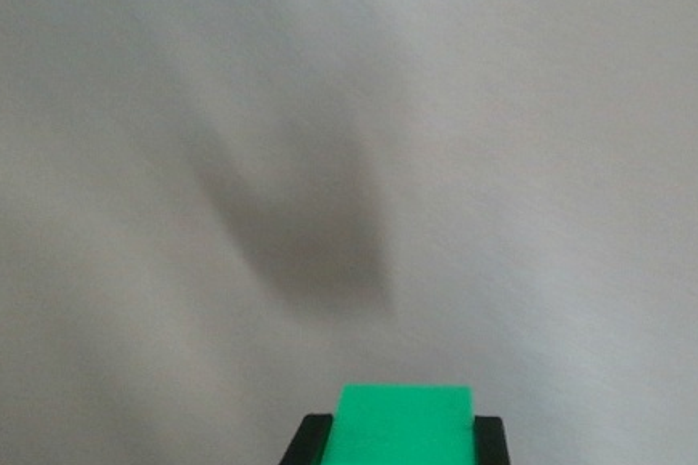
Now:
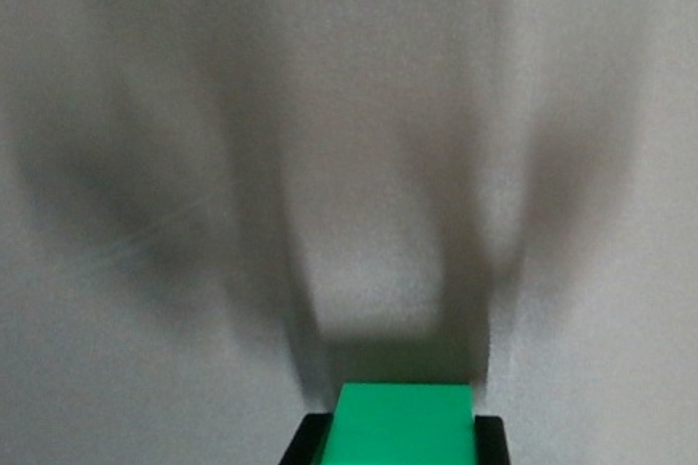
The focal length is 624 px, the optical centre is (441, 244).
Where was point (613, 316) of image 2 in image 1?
out of view
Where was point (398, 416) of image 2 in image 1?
moved
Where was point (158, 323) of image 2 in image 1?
out of view
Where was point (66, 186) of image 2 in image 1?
out of view
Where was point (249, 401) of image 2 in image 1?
out of view
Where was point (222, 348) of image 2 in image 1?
out of view
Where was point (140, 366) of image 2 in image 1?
out of view
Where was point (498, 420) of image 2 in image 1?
on the gripper
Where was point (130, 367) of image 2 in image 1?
out of view
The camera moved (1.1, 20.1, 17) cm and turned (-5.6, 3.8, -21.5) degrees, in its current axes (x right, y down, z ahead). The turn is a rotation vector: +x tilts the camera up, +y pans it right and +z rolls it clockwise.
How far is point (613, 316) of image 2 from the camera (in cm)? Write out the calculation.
Match in image 1: out of view, so can't triangulate
Estimated depth ≈ 16.4 cm
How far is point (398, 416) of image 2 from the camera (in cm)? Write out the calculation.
Match in image 1: it moved, so can't triangulate
Estimated depth ≈ 14.8 cm
